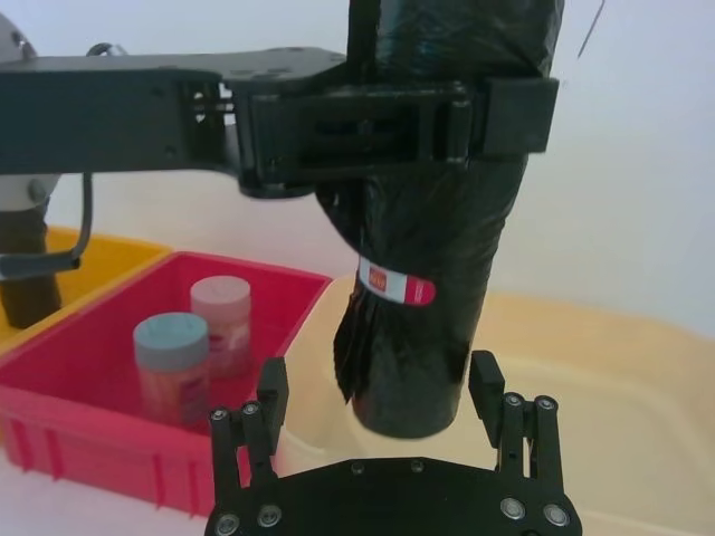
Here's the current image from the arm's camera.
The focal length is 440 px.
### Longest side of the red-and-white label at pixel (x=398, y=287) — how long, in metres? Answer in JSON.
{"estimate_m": 0.028}

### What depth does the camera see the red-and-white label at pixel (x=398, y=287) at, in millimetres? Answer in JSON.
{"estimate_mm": 148}

